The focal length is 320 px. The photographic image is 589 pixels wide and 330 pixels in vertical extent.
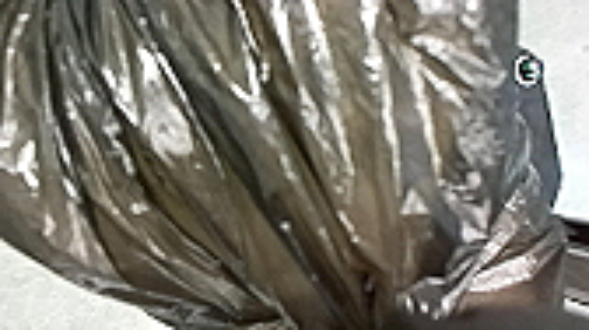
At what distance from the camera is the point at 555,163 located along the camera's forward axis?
396mm

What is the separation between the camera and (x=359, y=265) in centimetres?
12.9

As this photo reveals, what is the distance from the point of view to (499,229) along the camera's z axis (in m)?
0.14

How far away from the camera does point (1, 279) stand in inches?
24.00

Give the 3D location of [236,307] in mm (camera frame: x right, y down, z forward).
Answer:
(-28, 69, 153)

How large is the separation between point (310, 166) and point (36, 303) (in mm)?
763

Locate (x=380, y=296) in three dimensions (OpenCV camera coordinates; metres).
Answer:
(0.035, 0.053, 0.129)

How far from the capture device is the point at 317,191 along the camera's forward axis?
12.9 cm

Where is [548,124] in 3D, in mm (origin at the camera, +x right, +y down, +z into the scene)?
(415, -66, 518)

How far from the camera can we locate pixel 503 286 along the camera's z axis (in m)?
0.14

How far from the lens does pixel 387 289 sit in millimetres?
127

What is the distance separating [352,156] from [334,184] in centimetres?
1.3

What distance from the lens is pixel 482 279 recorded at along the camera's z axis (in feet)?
0.45

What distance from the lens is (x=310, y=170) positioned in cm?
13.0
